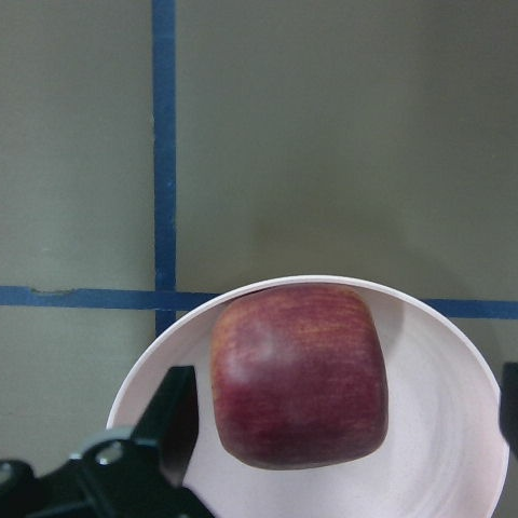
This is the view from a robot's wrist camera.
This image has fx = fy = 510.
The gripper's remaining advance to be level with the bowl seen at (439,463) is 98 millimeters.
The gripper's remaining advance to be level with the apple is 17 millimeters.
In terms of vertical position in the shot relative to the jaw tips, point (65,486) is further down.
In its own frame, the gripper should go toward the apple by 16 millimeters left and 12 millimeters down.
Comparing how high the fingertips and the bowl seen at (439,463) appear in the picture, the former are higher.
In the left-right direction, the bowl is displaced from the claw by 56 millimeters right.
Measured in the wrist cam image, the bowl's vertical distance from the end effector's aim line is 95 millimeters down.
